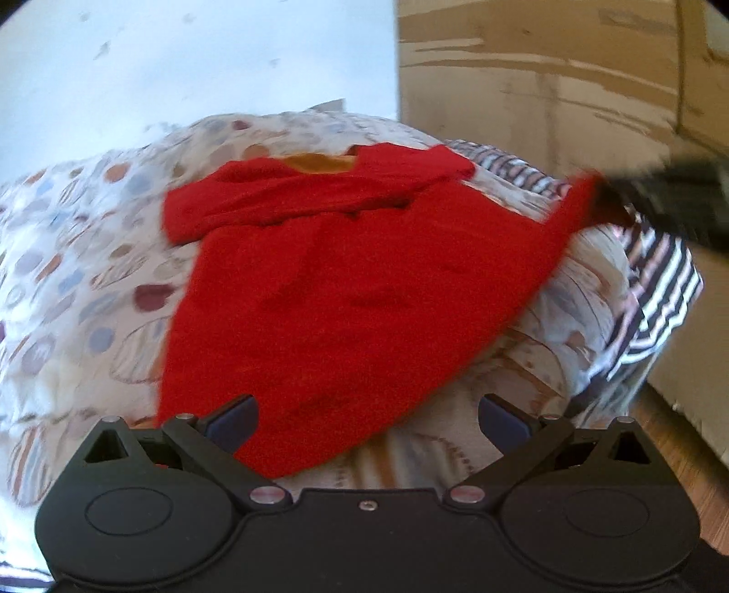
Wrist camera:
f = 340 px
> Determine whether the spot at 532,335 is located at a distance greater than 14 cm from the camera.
Yep
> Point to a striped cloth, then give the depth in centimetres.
656,278, 36.0 cm
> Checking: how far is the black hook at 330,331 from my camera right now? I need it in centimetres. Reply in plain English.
I'd need a view that shows the black hook, and this one doesn't.
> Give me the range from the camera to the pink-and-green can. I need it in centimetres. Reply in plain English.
I don't see the pink-and-green can anywhere in the frame.
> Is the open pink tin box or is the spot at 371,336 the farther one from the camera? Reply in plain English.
I can't spot any open pink tin box.
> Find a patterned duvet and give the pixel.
82,273
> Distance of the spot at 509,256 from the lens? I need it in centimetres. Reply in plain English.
About 28.5 cm from the camera.
